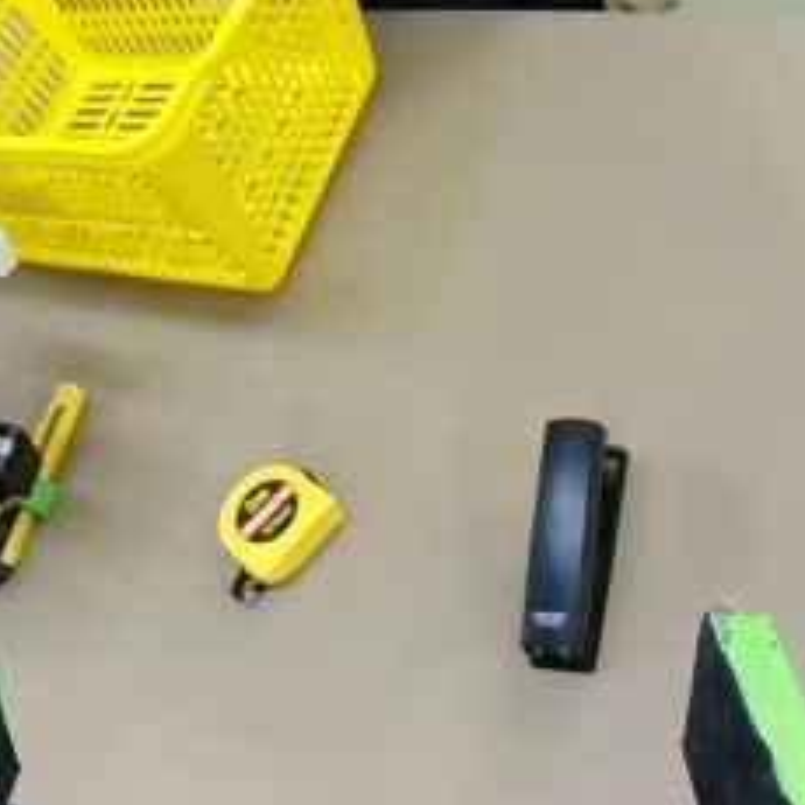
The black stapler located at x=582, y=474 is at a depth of 58.7 centimetres.
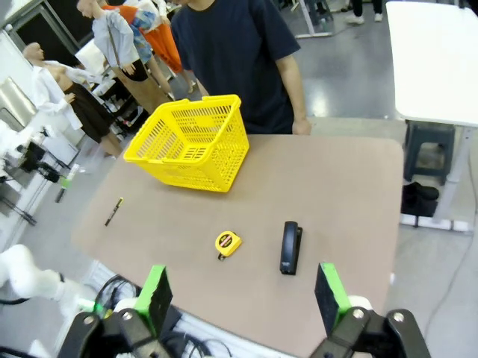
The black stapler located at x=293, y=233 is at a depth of 58.7 centimetres.
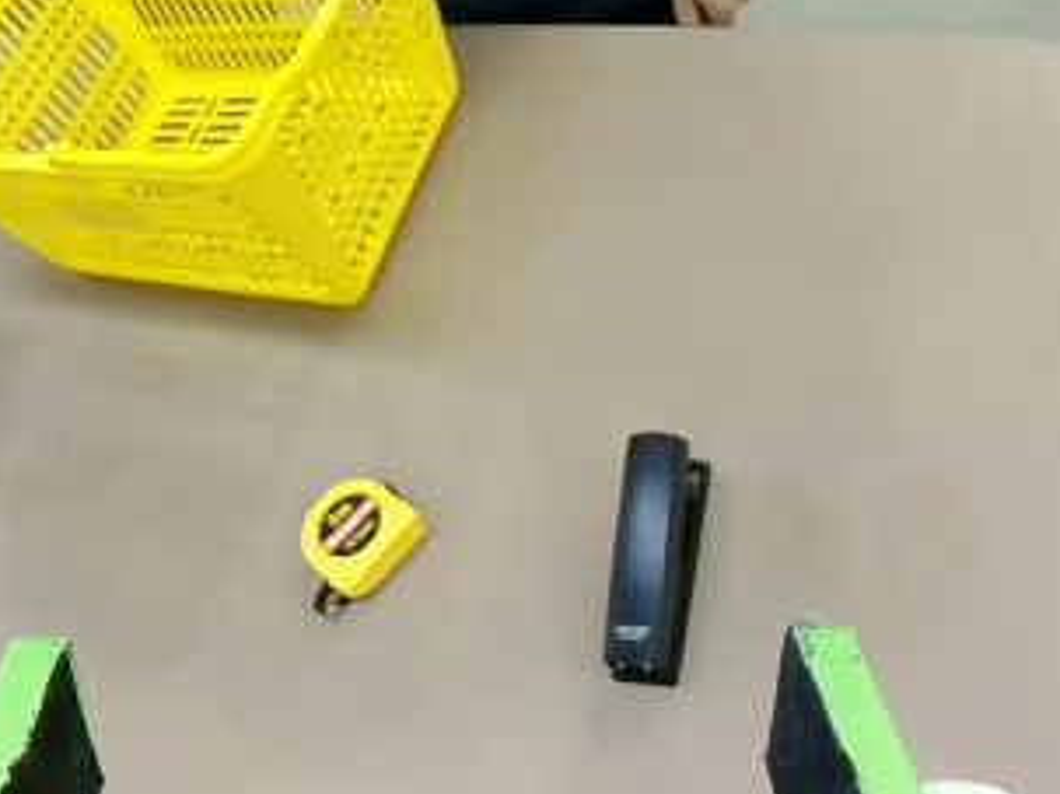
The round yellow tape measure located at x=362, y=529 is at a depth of 67.8 centimetres.
